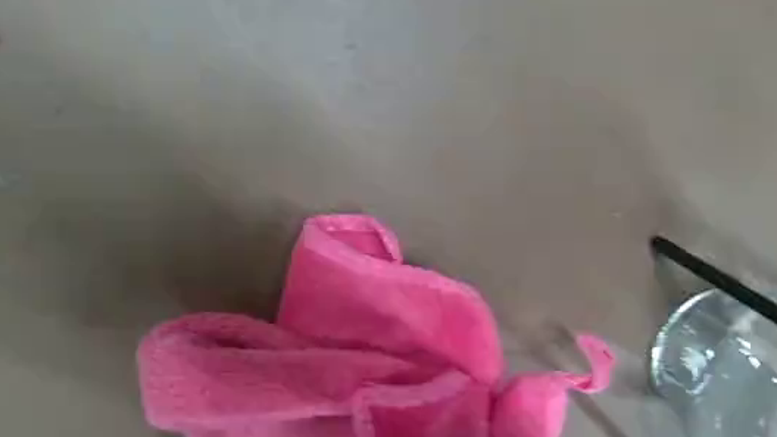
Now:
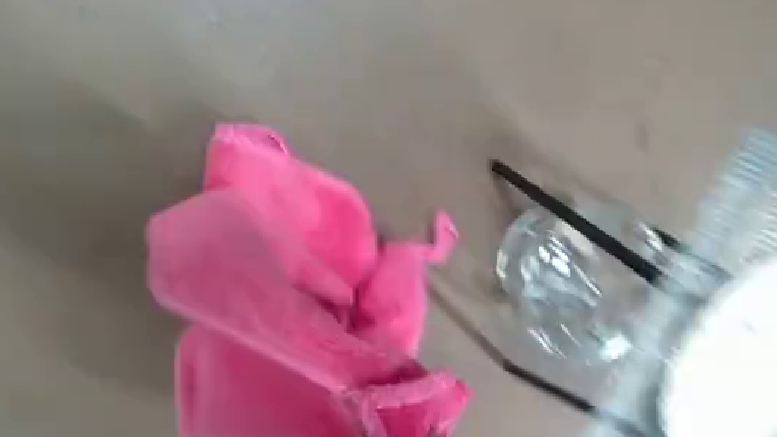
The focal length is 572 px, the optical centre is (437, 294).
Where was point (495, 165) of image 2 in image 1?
[655, 241]
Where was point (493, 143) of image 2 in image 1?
[653, 215]
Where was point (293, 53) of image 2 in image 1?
[429, 111]
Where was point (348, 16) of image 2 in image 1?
[496, 66]
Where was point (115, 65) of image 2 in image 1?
[219, 128]
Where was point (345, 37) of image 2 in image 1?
[490, 91]
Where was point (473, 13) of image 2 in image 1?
[641, 61]
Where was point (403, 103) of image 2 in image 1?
[553, 169]
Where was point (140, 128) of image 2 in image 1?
[242, 203]
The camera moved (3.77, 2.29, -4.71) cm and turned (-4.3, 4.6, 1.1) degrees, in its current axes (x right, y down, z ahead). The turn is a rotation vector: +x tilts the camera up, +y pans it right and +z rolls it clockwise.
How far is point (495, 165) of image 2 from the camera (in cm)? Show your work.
In image 1: (655, 241)
Lens distortion: small
Without the rotation = (655, 241) rotated by (4.3, -4.6, -1.1) degrees = (604, 196)
Shift in x = 604 − 495 = 109 px
Pixels from centre = 604 − 437 = 167 px
Depth = (focal length × move right − pixels from centre × move ahead) / shift = (572 × 3.77 − 167 × (-4.71)) / 109 = (2156.44 − (-786.57)) / 109 = 2943.01 / 109 = 27.0 cm
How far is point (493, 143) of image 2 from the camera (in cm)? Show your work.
In image 1: (653, 215)
Lens distortion: small
Without the rotation = (653, 215) rotated by (4.3, -4.6, -1.1) degrees = (603, 170)
Shift in x = 603 − 493 = 110 px
Pixels from centre = 603 − 437 = 166 px
Depth = (focal length × move right − pixels from centre × move ahead) / shift = (572 × 3.77 − 166 × (-4.71)) / 110 = (2156.44 − (-781.86)) / 110 = 2938.3 / 110 = 26.7 cm
